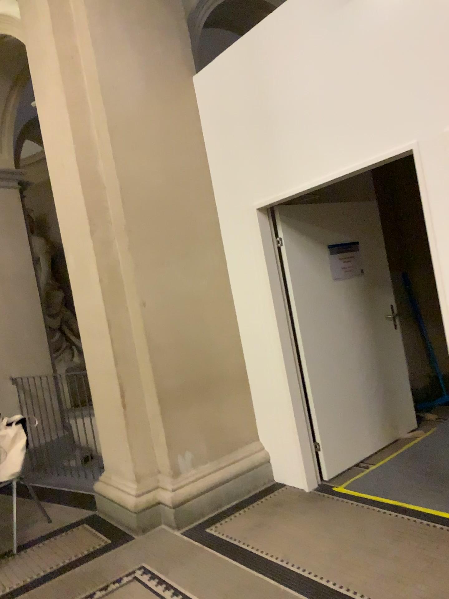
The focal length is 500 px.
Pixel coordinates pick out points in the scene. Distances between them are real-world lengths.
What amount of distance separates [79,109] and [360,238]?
7.96 ft

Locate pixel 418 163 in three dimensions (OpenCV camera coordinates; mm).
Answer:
(973, -643, 2475)

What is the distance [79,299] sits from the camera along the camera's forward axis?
359 cm

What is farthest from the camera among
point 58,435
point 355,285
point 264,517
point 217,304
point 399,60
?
point 58,435

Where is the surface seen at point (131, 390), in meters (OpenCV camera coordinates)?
(-0.64, 0.68, 3.43)

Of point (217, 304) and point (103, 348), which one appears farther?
point (217, 304)

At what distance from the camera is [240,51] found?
337 centimetres

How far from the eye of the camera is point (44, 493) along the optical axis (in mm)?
4164

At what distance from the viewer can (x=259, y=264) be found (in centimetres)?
352

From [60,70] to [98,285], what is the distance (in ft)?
5.04

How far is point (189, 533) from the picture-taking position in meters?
3.06

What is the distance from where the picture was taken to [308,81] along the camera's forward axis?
2943 mm

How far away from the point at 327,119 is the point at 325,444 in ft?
7.46

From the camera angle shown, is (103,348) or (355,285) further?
(355,285)

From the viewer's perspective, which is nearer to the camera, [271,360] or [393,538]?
[393,538]

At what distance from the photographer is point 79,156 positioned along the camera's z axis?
3484 mm

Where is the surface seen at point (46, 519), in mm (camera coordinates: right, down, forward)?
(-1301, 1667, 3660)

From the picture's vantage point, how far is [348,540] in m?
2.68

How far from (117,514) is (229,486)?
31.5 inches

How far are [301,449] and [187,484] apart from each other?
0.84m

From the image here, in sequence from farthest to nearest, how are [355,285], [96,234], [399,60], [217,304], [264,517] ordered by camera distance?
1. [355,285]
2. [217,304]
3. [96,234]
4. [264,517]
5. [399,60]

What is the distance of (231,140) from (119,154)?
80cm

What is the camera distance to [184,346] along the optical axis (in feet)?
11.7
